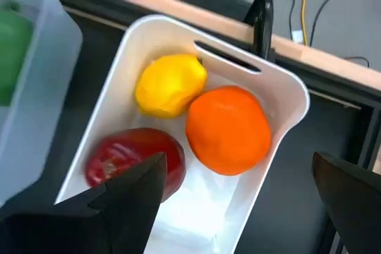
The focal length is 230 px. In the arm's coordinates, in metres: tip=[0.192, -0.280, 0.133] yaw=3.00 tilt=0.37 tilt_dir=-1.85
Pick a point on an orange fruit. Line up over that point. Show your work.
Orange fruit: pixel (228, 130)
Where the gripper would land: (232, 150)
Offset right in the picture ≈ -0.003 m
Offset up in the picture ≈ 0.016 m
Picture right, in the arm's axes = (cos(yaw), sin(yaw)) = (cos(3.00), sin(3.00)) = (-0.990, 0.141)
Picture up, in the arm's axes = (-sin(yaw), cos(yaw)) = (-0.141, -0.990)
Move = offset right × picture right + offset up × picture up = -0.003 × (-0.990, 0.141) + 0.016 × (-0.141, -0.990) = (0.001, -0.016) m
Goal = tip + move = (0.192, -0.280) + (0.001, -0.016) = (0.193, -0.296) m
Length of the move = √(0.001² + (-0.016)²) = 0.016 m
Lined up to begin with (within 0.02 m)? 0.016 < 0.02, so yes
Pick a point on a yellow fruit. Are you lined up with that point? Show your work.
Yellow fruit: pixel (170, 85)
Where the gripper would land: (232, 150)
Offset right in the picture ≈ -0.050 m
Offset up in the picture ≈ 0.052 m
Picture right, in the arm's axes = (cos(yaw), sin(yaw)) = (cos(3.00), sin(3.00)) = (-0.990, 0.141)
Picture up, in the arm's axes = (-sin(yaw), cos(yaw)) = (-0.141, -0.990)
Move = offset right × picture right + offset up × picture up = -0.050 × (-0.990, 0.141) + 0.052 × (-0.141, -0.990) = (0.042, -0.059) m
Goal = tip + move = (0.192, -0.280) + (0.042, -0.059) = (0.234, -0.339) m
Length of the move = √(0.042² + (-0.059)²) = 0.072 m
Lined up (within 0.02 m)? 0.072 ≥ 0.02, so no
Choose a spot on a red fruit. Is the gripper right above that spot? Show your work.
Red fruit: pixel (140, 144)
Where the gripper would land: (232, 150)
Offset right in the picture ≈ -0.066 m
Offset up in the picture ≈ 0.006 m
Picture right, in the arm's axes = (cos(yaw), sin(yaw)) = (cos(3.00), sin(3.00)) = (-0.990, 0.141)
Picture up, in the arm's axes = (-sin(yaw), cos(yaw)) = (-0.141, -0.990)
Move = offset right × picture right + offset up × picture up = -0.066 × (-0.990, 0.141) + 0.006 × (-0.141, -0.990) = (0.064, -0.015) m
Goal = tip + move = (0.192, -0.280) + (0.064, -0.015) = (0.256, -0.295) m
Length of the move = √(0.064² + (-0.015)²) = 0.066 m
Lined up (within 0.02 m)? 0.066 ≥ 0.02, so no
